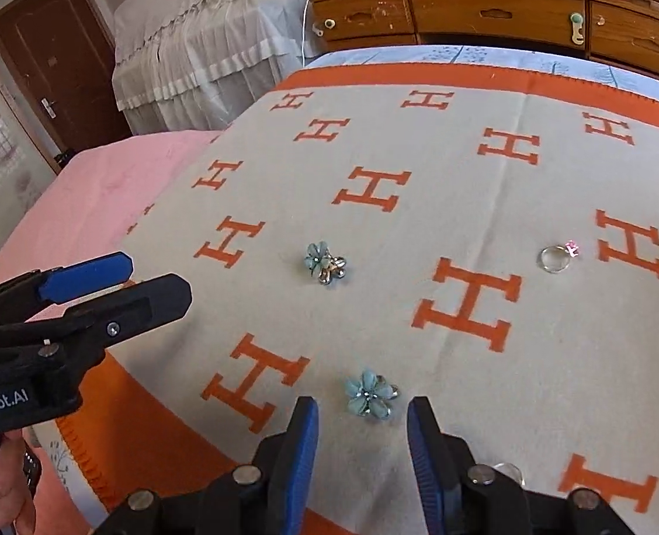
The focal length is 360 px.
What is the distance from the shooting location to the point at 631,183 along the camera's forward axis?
17.9 cm

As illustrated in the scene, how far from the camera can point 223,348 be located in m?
0.193

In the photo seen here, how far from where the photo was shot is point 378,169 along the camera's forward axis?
25.6 centimetres

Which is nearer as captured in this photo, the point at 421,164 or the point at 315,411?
the point at 315,411

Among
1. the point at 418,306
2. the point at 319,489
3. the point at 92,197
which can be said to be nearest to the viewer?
the point at 319,489

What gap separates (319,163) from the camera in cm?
28.6

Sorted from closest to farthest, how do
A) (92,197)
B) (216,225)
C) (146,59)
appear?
(216,225), (92,197), (146,59)

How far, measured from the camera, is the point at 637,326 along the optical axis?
123 mm

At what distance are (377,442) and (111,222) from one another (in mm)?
774

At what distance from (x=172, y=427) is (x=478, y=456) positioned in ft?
0.515

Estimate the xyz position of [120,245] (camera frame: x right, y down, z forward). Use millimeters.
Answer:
(-214, -28, 321)

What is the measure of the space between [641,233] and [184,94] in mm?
1749

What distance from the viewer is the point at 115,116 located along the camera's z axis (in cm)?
255.6

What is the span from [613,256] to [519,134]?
13.5 centimetres

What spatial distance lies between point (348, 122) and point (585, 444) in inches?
12.44

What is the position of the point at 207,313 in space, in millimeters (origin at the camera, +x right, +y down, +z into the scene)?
(-77, 27, 215)

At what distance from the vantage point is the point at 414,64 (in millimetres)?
396

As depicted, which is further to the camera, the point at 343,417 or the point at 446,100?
the point at 446,100

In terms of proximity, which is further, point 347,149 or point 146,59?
point 146,59

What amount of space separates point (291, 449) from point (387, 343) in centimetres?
8.8

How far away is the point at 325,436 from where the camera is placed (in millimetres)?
143

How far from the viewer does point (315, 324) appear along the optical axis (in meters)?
0.184

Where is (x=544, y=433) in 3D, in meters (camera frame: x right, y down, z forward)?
(0.086, 0.064, 0.113)
